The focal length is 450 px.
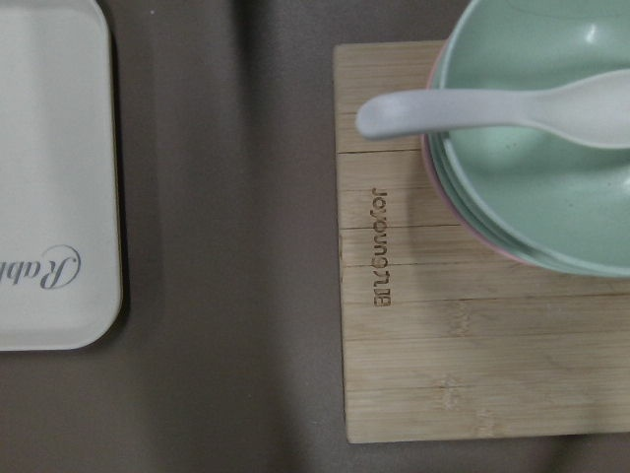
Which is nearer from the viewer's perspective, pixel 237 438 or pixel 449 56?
pixel 449 56

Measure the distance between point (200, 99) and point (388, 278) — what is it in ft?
0.518

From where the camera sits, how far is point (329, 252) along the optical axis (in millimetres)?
281

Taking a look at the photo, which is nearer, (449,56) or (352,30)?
(449,56)

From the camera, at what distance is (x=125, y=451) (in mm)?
290

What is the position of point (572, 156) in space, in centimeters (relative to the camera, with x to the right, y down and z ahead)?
(12.0, -3.7, 21.4)

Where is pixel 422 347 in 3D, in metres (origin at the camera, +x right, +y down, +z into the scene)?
(0.064, 0.067, 0.273)

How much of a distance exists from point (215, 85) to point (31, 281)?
6.64 inches

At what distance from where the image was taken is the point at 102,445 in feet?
0.951

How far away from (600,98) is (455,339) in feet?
0.488

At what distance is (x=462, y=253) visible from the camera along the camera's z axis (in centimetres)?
26.9

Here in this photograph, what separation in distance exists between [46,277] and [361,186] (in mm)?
204

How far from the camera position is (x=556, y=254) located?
0.162 metres

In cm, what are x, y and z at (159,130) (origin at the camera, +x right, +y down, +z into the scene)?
(-9.6, -6.4, 28.0)

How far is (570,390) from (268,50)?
27.5 cm

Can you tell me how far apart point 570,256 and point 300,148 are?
0.166m

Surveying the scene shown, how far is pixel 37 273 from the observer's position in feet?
0.936

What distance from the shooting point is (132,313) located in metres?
0.286

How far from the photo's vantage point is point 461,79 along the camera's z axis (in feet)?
0.620

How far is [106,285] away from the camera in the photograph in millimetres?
285
